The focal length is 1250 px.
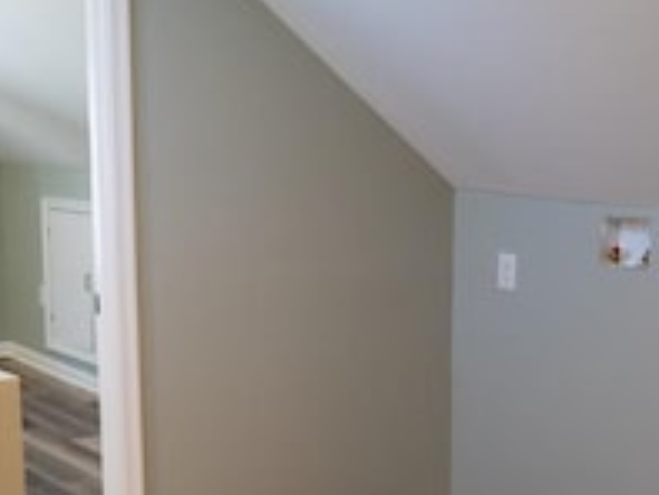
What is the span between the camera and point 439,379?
4.05 meters

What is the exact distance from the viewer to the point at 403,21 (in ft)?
10.6

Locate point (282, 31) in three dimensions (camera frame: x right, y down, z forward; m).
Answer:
(-0.14, -0.60, 3.58)

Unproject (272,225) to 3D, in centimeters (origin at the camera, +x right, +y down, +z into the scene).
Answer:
(-17, -6, 362)

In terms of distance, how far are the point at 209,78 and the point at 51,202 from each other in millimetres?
2960

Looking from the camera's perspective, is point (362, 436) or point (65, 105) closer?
point (362, 436)

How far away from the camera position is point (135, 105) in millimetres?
3307

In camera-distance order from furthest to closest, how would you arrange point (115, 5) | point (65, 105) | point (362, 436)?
point (65, 105)
point (362, 436)
point (115, 5)

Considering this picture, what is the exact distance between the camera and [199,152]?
11.3 feet

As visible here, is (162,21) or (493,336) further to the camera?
(493,336)

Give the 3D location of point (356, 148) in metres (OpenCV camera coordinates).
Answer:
(0.07, -0.29, 3.76)

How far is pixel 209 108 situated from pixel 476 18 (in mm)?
805

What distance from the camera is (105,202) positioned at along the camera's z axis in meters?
3.29

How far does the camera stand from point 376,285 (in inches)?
152

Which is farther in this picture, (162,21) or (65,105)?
(65,105)

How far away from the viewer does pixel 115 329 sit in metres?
3.31

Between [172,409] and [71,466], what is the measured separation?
1.55m

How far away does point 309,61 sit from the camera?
3641mm

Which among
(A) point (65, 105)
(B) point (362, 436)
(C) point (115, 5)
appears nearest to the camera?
(C) point (115, 5)

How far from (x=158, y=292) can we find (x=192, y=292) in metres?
0.11

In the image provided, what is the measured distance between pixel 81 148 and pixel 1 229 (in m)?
1.30

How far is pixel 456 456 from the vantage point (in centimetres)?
411

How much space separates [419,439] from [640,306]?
903 mm
